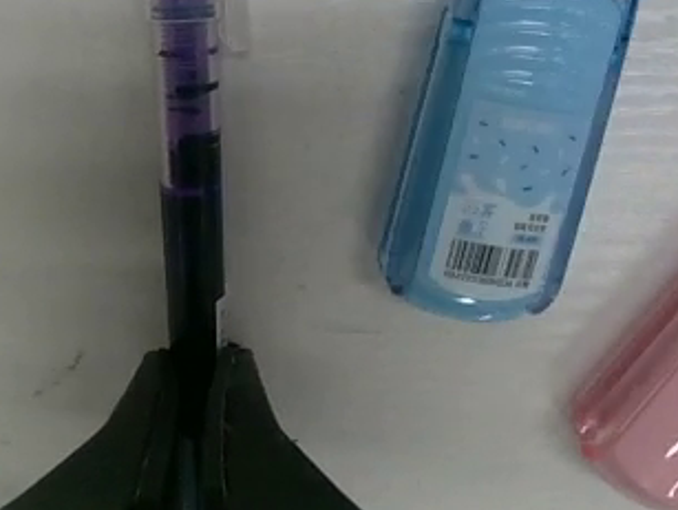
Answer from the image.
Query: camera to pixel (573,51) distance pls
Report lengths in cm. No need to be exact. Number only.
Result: 12
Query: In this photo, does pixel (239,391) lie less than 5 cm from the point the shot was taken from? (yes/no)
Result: No.
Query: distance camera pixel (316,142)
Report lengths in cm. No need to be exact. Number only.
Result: 13
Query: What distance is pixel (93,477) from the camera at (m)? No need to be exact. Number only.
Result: 0.09
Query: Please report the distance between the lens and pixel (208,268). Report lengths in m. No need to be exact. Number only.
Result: 0.13
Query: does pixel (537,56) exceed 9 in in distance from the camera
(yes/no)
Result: No.
